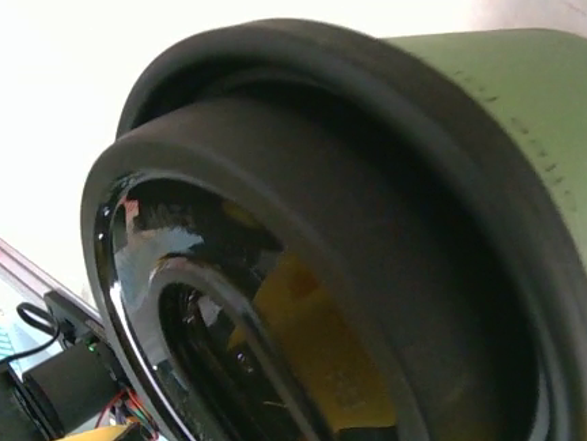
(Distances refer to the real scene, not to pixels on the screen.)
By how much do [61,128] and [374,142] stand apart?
1.152ft

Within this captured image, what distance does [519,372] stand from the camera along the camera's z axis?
6.2 centimetres

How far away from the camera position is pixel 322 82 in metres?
0.07

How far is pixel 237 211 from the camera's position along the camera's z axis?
69mm

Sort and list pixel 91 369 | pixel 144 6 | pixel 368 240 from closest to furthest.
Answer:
pixel 368 240, pixel 144 6, pixel 91 369

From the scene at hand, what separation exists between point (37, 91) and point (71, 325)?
221mm

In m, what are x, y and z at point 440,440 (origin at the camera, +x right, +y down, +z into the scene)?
(0.016, 0.024, 0.055)

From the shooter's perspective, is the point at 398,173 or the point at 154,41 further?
the point at 154,41

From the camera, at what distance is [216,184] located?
6.4cm

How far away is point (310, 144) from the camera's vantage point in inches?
2.49

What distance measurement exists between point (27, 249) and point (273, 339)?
0.52 meters

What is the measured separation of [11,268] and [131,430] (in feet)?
1.87

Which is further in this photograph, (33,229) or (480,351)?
(33,229)

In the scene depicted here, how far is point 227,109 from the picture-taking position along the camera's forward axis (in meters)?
0.07

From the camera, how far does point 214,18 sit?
9.02 inches

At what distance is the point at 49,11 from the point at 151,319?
28.8 centimetres

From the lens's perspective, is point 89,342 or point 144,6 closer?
point 144,6

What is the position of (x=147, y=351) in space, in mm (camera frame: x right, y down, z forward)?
(-27, 24, 100)

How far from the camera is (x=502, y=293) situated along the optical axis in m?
0.06

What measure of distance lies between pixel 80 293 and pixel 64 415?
0.338 feet

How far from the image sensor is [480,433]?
0.06 metres

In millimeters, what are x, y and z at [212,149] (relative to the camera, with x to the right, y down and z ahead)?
(-9, -8, 64)

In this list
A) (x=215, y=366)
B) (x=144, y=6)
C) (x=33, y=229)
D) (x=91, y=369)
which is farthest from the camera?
(x=33, y=229)
